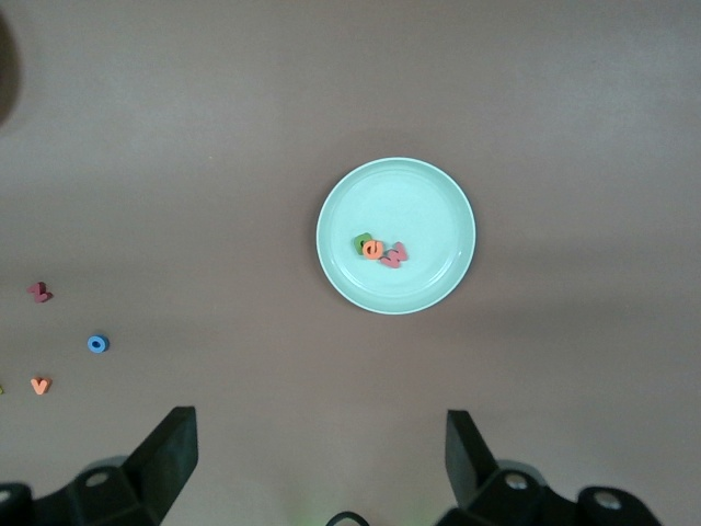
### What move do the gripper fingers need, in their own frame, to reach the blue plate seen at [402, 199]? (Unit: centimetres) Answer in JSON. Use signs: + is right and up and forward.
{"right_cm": 7.7, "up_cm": 9.7, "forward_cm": 38.4}

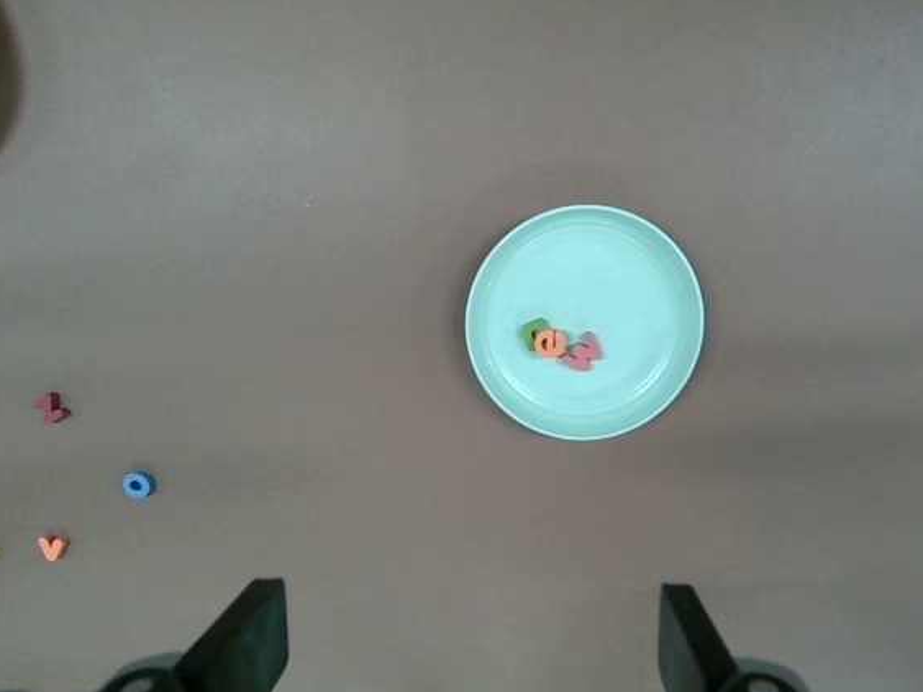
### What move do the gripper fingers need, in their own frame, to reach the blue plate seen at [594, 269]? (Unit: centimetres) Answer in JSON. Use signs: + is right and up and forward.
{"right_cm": 7.6, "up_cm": 9.7, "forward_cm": 38.3}

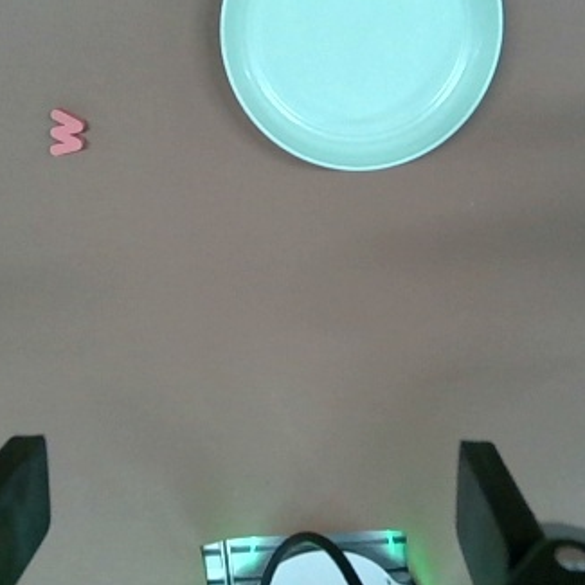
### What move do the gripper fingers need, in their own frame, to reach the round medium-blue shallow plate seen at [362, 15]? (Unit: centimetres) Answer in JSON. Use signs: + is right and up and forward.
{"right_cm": 5.6, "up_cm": 15.4, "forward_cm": 35.6}

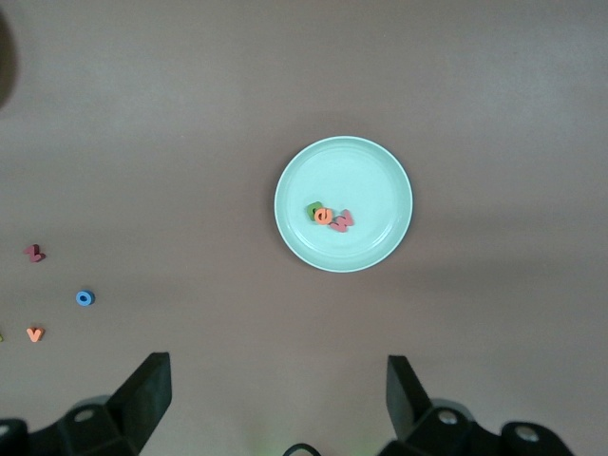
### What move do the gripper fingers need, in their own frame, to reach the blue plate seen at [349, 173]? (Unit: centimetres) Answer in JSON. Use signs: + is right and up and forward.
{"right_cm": 7.6, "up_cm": 9.7, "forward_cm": 38.4}

